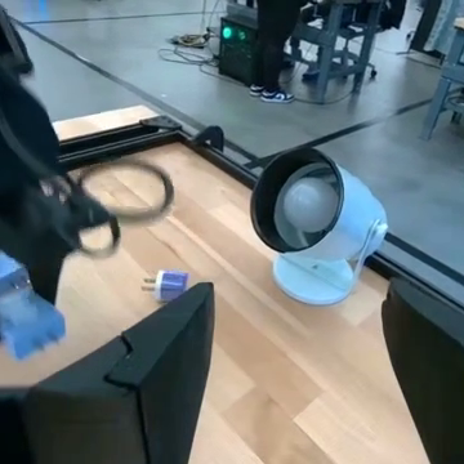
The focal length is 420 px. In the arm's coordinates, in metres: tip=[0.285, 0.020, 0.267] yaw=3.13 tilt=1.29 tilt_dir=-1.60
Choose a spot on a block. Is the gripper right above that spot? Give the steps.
Block: at (22, 320)
Where the gripper would land: below the picture
Offset right in the picture ~ -0.197 m
Offset up in the picture ~ 0.157 m
Picture right, in the arm's axes = (cos(yaw), sin(yaw)) = (cos(3.13), sin(3.13)) = (-1.000, 0.012)
Picture up, in the arm's axes = (-sin(yaw), cos(yaw)) = (-0.012, -1.000)
Move = offset right * picture right + offset up * picture up = -0.197 * (-1.000, 0.012) + 0.157 * (-0.012, -1.000) = (0.195, -0.159) m
Goal = tip + move = (0.285, 0.020) + (0.195, -0.159) = (0.480, -0.139) m
Distance to move = sqrt(0.195**2 + (-0.159)**2) = 0.252 m
Lined up (within 0.02 m)? 0.252 >= 0.02, so no
